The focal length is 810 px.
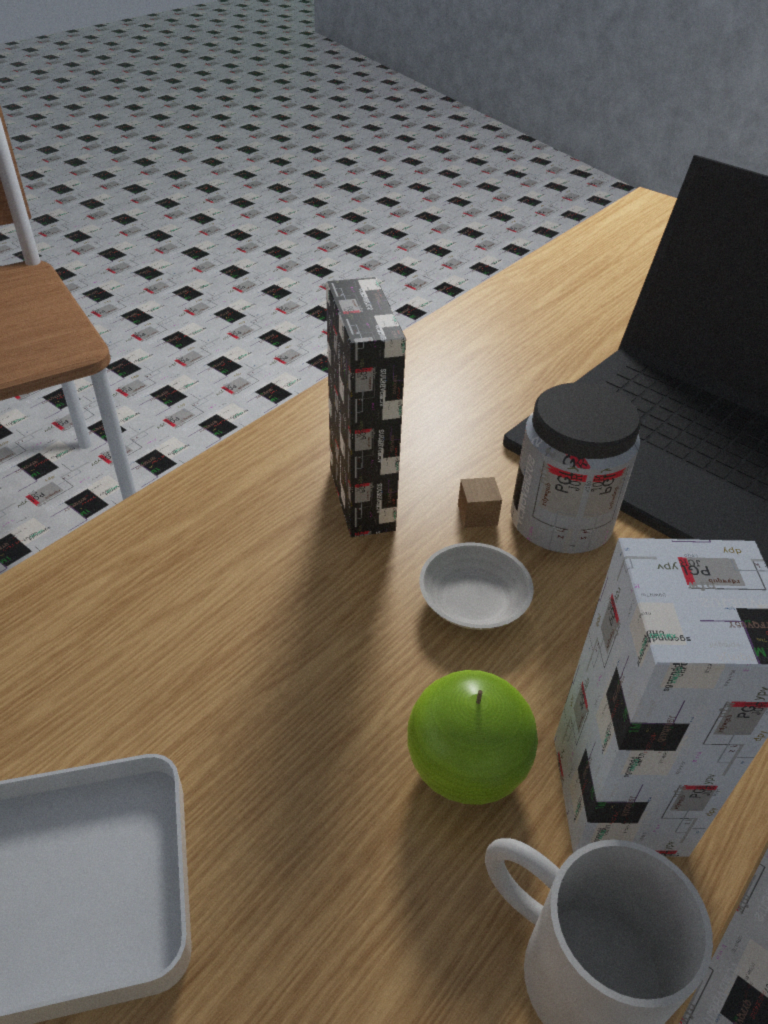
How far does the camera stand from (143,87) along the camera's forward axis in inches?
152.76

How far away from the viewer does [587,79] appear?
3.161 metres

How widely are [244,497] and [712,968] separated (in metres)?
0.971

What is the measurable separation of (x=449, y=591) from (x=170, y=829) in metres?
0.250

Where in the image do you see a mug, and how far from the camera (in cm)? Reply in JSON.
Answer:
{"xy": [608, 932], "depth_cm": 42.8}

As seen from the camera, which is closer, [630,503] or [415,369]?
[630,503]

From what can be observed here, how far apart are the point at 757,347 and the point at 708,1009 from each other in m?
0.889

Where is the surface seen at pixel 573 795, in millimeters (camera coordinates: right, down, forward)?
(109, 162, 464)

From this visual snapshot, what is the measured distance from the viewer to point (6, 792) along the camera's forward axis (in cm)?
46.9

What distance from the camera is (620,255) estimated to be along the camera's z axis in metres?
1.018

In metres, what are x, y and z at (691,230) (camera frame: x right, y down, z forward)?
(0.288, -0.264, 0.760)

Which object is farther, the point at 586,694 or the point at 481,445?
the point at 481,445

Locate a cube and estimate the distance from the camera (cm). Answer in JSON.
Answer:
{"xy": [479, 502], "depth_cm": 63.6}

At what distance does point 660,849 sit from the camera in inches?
17.94

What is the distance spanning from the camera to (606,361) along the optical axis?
2.679 ft

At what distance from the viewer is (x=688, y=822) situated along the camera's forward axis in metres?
0.433

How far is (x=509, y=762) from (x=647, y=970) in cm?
12.2

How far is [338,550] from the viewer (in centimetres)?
63.1
